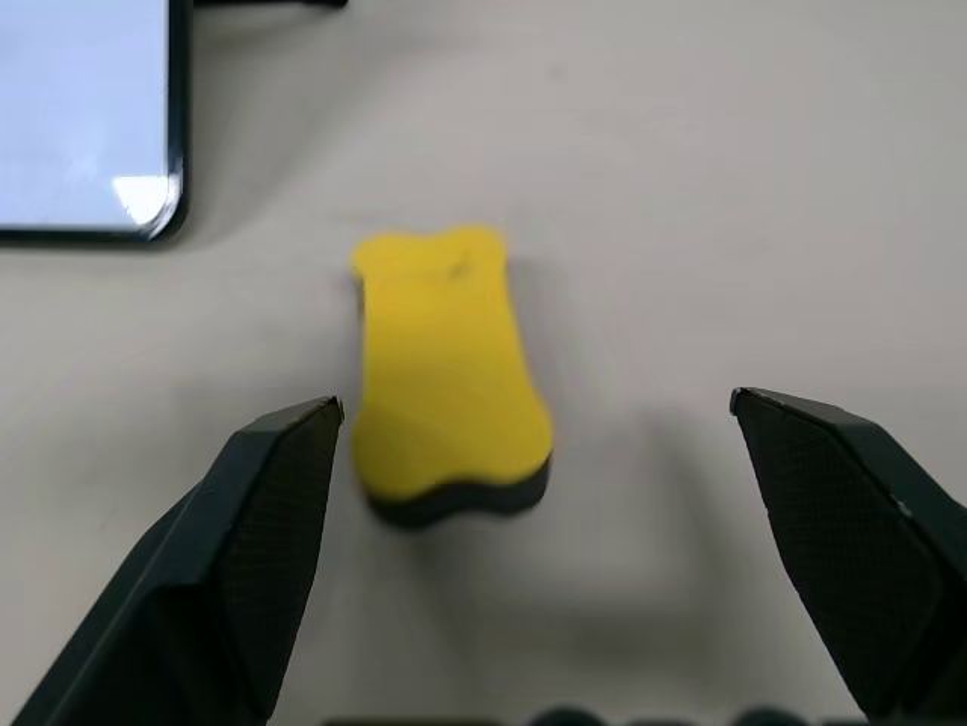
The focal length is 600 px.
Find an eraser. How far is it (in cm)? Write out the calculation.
Pixel: (449, 371)
Edges: (362, 384), (527, 368)
Span in pixels = sqrt((527 - 362)^2 + (384 - 368)^2) = 166 px
True span: about 3.2 cm
Depth = focal length * true span / span in pixels = 600 * 3.2 / 166 = 11.6 cm
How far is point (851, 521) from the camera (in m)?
0.071
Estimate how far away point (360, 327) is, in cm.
13.6
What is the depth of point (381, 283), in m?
0.127
